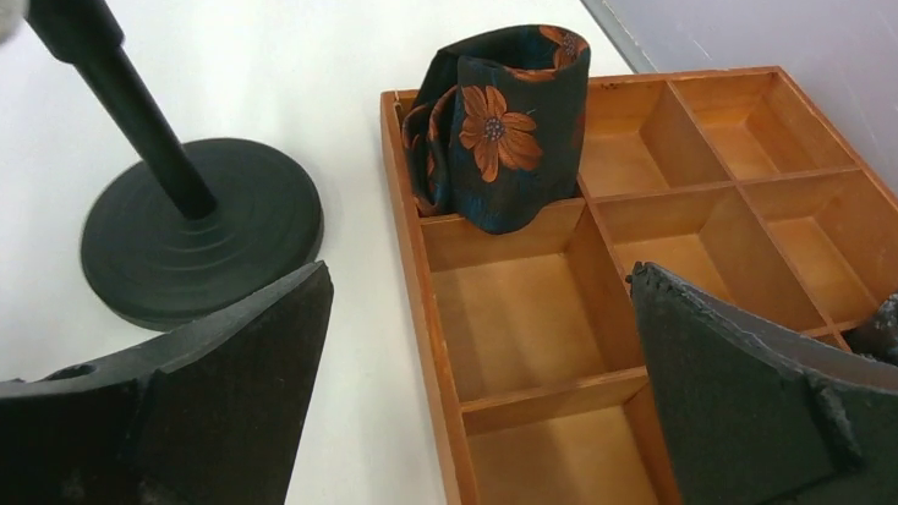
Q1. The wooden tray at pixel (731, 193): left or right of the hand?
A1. right

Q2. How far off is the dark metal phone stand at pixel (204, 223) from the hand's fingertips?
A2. around 17.1 centimetres

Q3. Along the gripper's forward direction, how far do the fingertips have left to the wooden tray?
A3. around 10.0 centimetres

